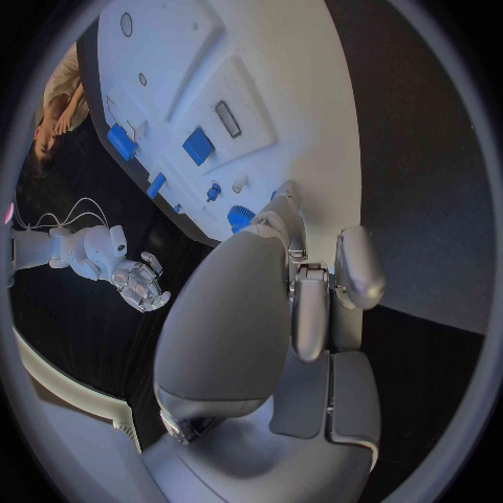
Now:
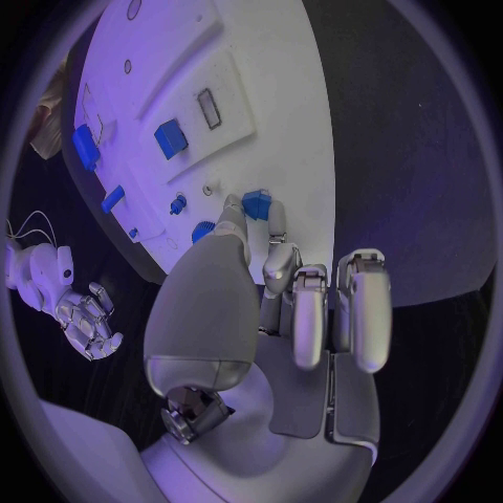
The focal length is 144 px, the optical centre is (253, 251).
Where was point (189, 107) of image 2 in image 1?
[209, 117]
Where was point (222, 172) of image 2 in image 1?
[250, 170]
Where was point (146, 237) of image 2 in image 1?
[189, 210]
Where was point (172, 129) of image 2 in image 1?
[198, 139]
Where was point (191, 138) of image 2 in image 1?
[216, 143]
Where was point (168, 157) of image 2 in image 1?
[198, 164]
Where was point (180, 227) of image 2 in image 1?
[217, 207]
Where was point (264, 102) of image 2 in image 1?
[282, 109]
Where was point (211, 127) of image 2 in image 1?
[232, 136]
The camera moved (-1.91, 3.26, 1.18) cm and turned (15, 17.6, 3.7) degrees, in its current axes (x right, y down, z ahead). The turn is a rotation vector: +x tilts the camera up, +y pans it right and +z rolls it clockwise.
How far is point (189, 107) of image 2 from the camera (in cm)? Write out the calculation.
Same point in image 1: (209, 117)
Lens distortion: too large to triangulate
Depth by eye: about 8.3 cm
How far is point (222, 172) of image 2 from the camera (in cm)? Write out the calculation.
Same point in image 1: (250, 170)
Lens distortion: too large to triangulate
Depth by eye: about 12.3 cm
